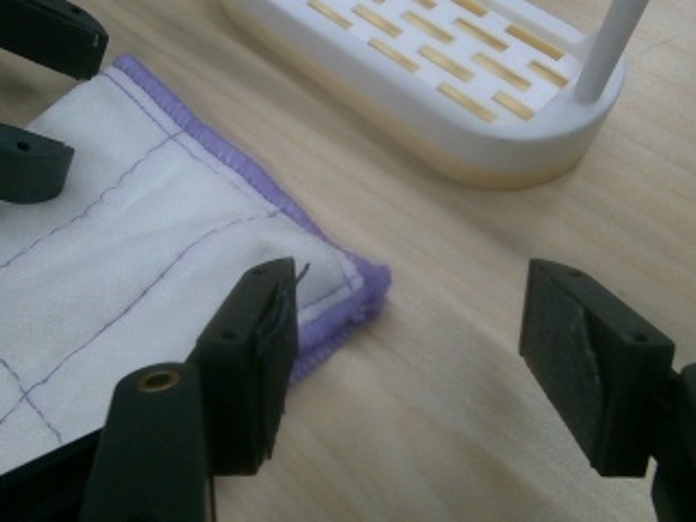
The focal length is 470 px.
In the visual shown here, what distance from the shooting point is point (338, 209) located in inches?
5.95

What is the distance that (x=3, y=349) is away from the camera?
0.444 feet

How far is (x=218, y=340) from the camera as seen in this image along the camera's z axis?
2.68 inches

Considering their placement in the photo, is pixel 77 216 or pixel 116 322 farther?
pixel 77 216

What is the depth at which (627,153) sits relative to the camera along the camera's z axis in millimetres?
149

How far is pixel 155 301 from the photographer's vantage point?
0.12 meters

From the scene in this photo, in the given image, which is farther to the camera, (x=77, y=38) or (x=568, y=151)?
(x=77, y=38)

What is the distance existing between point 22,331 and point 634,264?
0.576 feet

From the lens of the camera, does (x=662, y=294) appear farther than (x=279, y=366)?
Yes

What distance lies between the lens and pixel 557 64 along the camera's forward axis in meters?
0.15

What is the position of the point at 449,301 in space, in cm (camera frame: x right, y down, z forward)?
(2.9, 1.2, 13.5)

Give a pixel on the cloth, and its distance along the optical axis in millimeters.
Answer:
[92, 283], 138 millimeters

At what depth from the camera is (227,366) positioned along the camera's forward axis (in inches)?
2.67

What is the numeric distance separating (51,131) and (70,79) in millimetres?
42

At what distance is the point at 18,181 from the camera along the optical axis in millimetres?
138

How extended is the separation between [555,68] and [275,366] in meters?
0.13

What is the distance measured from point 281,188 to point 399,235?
0.04m

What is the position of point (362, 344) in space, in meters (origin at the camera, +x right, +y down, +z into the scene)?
(0.004, 0.023, 0.133)
